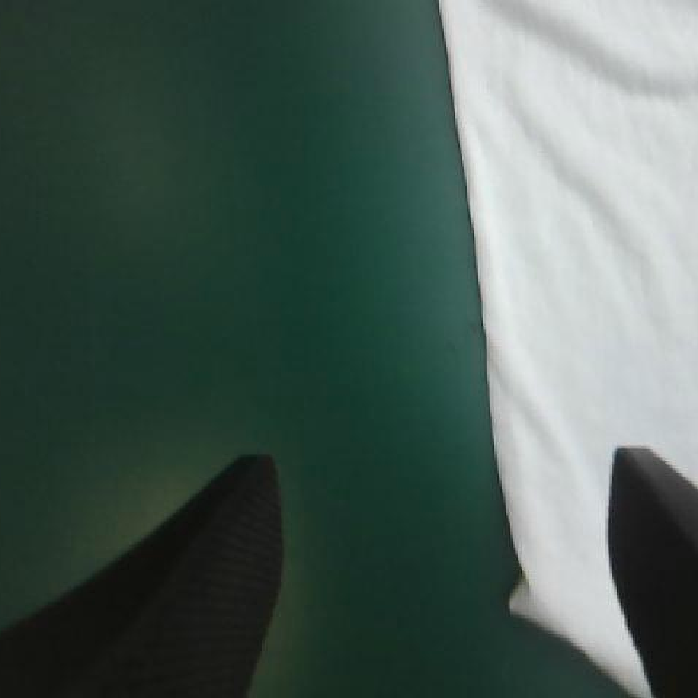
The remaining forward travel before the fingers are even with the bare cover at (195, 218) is 24.1 cm.
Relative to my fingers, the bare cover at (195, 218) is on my left.
